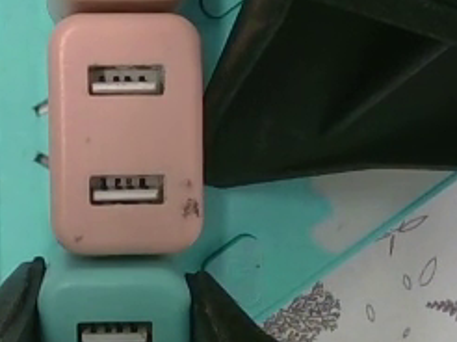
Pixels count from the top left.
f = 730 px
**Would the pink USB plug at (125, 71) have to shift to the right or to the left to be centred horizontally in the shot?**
right

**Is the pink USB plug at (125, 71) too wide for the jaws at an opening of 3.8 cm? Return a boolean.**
false

